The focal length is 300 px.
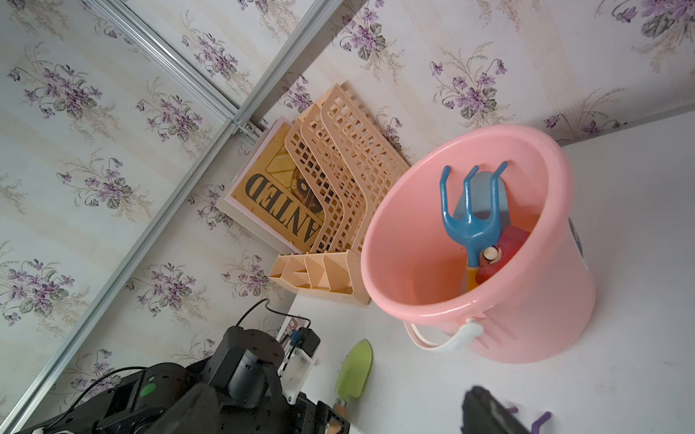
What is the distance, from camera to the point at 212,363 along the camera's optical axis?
0.316 metres

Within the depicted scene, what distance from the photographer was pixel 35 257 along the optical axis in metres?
0.542

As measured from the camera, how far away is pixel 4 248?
1.699 feet

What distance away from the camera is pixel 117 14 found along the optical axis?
2.169 feet

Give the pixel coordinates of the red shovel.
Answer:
[507, 247]

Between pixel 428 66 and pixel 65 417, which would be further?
pixel 428 66

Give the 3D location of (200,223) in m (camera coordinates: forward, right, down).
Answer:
(0.734, -0.375, 0.017)

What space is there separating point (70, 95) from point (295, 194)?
0.511m

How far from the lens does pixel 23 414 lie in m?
0.485

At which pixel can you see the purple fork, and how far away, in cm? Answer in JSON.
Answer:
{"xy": [543, 418], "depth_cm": 29.3}

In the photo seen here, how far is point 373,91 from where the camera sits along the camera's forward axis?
1.991 feet

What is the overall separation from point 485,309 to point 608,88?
0.395m

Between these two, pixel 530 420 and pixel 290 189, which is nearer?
pixel 530 420

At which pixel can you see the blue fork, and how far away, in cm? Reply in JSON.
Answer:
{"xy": [466, 226], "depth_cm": 36.5}

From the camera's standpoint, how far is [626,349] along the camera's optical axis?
0.956 ft

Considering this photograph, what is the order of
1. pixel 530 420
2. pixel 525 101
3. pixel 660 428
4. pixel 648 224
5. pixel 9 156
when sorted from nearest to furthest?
pixel 660 428
pixel 530 420
pixel 648 224
pixel 525 101
pixel 9 156

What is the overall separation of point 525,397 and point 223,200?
61.0 centimetres

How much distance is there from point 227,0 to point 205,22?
0.309 feet

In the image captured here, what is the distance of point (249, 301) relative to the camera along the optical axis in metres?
0.786

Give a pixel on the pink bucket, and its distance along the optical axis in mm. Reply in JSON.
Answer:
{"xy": [546, 327], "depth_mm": 288}

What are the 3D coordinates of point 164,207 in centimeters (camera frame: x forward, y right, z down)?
(66.6, -42.6, -1.9)
